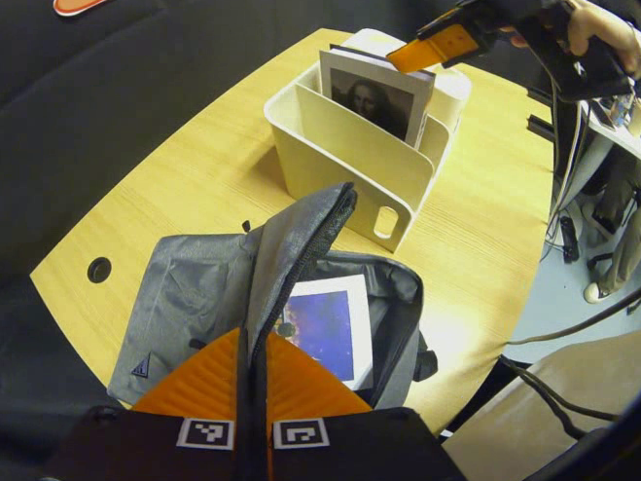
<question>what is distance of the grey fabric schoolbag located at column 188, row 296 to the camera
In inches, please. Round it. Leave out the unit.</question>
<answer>16</answer>
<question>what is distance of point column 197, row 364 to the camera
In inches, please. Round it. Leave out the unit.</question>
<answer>4</answer>
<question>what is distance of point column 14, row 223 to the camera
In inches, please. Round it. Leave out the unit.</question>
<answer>13</answer>
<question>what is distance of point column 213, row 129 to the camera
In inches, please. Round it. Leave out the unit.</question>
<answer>24</answer>
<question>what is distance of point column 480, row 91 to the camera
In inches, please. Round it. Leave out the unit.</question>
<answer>27</answer>
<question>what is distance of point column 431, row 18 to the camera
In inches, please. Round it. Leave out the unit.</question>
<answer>35</answer>
